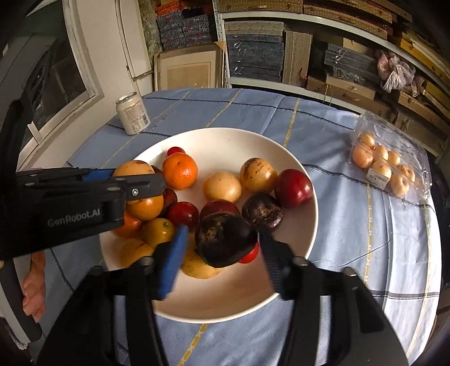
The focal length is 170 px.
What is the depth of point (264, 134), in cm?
29.5
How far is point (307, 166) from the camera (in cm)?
23.7
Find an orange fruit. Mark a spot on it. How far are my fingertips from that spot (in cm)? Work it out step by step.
Where the fingertips would meet: pixel (223, 233), depth ≈ 12.9 cm
Orange fruit: pixel (180, 171), depth ≈ 19.9 cm
Ahead = object depth − fingertip depth = 19.9 − 12.9 = 7.0 cm
Right of the fingertips ≈ -5.0 cm
Down from the fingertips ≈ -5.3 cm
Total distance = √(ahead² + right² + down²) = √(7.0² + (-5.0)² + (-5.3)²) = 10.1 cm
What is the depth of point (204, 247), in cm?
11.0
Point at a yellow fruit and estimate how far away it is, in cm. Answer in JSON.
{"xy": [157, 231], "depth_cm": 15.1}
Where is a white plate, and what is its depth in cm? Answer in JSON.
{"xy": [241, 288], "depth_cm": 13.3}
